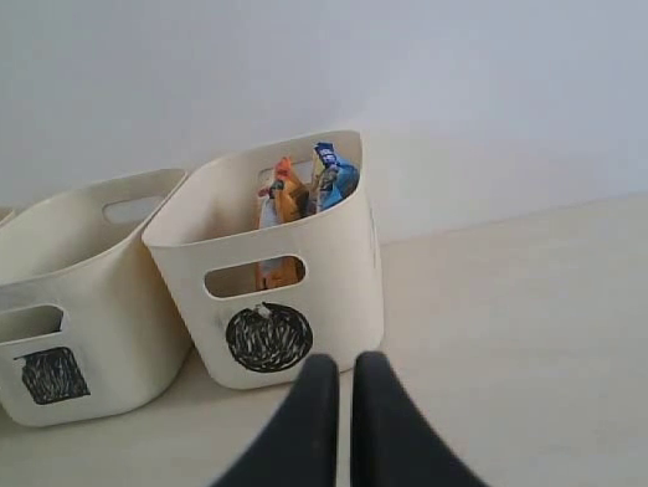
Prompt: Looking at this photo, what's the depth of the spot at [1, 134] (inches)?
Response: 26.8 in, roughly.

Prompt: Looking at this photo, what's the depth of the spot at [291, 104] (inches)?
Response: 25.2 in, roughly.

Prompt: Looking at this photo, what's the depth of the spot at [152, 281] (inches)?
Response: 20.2 in, roughly.

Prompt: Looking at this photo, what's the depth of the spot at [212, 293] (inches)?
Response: 18.8 in, roughly.

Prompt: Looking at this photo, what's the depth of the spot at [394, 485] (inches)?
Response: 2.9 in, roughly.

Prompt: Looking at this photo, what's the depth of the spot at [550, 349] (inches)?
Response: 18.1 in, roughly.

